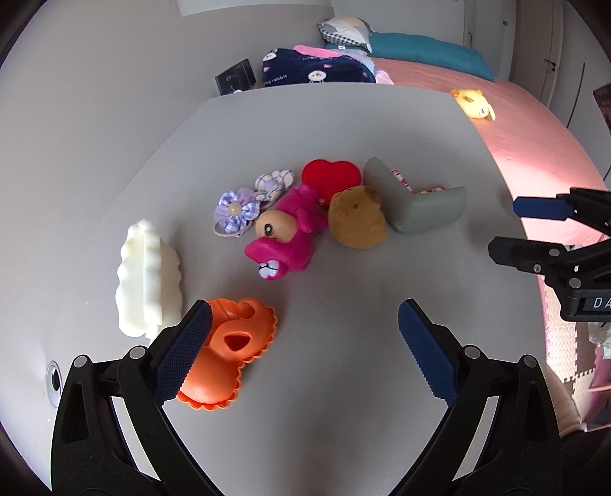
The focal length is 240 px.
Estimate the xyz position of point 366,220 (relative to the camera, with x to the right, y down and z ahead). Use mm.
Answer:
(34, -13, 131)

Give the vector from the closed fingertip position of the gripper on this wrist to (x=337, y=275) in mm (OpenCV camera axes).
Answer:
(20, -14, 22)

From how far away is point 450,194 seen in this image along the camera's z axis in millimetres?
138

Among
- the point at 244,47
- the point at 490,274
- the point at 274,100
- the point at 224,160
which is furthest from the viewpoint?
the point at 244,47

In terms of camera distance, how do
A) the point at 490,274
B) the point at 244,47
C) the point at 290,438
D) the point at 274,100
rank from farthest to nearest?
the point at 244,47 > the point at 274,100 > the point at 490,274 > the point at 290,438

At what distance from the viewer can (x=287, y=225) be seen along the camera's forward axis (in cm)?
13.6

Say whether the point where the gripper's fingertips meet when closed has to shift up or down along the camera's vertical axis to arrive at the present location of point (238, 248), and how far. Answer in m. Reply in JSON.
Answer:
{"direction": "up", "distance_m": 0.031}

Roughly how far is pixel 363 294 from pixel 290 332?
0.051m

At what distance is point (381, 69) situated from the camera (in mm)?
1120

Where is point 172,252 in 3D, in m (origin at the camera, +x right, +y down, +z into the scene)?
(-0.106, 0.007, 0.165)

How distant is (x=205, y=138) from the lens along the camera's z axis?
29.4 cm

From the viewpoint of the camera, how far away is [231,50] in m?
0.427

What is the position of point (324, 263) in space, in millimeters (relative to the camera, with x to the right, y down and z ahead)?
(12, 14, 159)

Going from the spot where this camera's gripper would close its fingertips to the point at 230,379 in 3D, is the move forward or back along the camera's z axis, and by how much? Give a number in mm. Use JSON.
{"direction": "back", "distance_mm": 27}

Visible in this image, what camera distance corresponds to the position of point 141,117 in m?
0.267

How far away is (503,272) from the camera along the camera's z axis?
131 millimetres

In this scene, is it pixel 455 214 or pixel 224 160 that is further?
pixel 224 160

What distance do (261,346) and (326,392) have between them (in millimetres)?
45

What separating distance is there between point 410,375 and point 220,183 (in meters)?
0.232

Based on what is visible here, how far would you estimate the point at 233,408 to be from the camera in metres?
0.112

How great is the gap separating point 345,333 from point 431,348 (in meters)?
0.065

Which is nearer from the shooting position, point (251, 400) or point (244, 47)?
point (251, 400)

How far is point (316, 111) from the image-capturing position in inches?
11.26

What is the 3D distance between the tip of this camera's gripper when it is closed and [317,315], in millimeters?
15

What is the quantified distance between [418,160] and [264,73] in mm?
544

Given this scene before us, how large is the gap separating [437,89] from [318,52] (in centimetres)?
81.4

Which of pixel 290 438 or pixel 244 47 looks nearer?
pixel 290 438
